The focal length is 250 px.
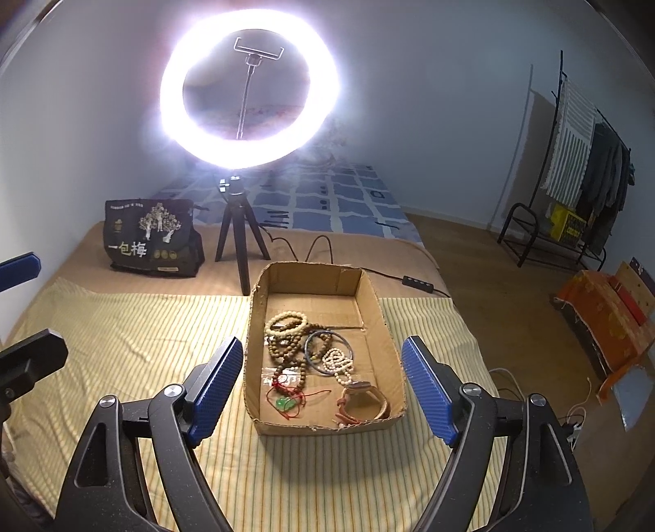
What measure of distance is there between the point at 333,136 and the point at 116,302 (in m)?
1.03

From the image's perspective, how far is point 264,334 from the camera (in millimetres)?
354

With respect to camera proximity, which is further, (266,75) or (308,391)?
(266,75)

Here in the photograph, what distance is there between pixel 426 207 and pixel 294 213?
1339mm

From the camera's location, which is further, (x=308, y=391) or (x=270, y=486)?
(x=308, y=391)

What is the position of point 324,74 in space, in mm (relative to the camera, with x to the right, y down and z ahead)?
(4, -281, 277)

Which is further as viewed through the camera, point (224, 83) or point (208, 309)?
point (224, 83)

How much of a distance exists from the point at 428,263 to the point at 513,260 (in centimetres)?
138.1

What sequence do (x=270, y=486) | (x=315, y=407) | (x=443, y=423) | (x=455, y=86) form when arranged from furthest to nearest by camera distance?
1. (x=455, y=86)
2. (x=315, y=407)
3. (x=270, y=486)
4. (x=443, y=423)

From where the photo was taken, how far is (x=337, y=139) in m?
1.03

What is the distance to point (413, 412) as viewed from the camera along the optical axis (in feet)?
0.92

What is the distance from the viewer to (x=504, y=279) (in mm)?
1208

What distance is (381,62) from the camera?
1.14 meters

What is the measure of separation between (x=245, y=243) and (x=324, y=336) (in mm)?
206

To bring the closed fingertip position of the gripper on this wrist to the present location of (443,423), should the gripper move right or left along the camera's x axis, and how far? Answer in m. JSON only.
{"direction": "right", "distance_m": 0.037}

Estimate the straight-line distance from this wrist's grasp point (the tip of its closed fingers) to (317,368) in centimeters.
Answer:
21.5

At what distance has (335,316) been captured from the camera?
1.306 feet

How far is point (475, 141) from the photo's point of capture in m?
1.38

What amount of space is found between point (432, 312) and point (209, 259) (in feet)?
1.52

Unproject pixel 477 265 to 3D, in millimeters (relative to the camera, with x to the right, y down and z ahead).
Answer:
(923, -39, 1301)

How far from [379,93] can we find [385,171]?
0.55 m

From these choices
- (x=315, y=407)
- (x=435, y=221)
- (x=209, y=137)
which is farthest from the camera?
(x=435, y=221)

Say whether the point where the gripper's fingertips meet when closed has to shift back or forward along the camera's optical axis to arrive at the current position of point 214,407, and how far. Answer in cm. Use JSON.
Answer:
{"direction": "back", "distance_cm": 5.6}

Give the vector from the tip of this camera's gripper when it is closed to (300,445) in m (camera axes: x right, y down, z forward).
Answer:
(-0.026, 0.161, 0.108)

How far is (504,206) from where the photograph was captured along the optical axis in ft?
5.37

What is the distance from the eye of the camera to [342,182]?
1.09 meters

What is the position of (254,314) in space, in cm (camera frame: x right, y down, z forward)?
(-9.0, 5.6, 32.4)
